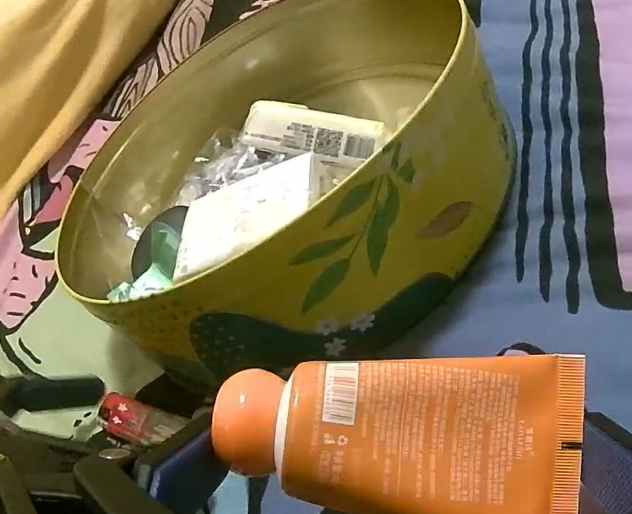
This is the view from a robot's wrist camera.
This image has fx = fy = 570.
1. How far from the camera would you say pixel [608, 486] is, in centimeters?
9.2 cm
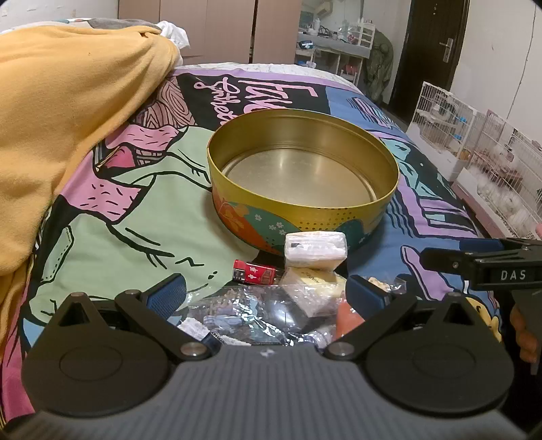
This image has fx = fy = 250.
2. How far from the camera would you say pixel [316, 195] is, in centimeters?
38.9 cm
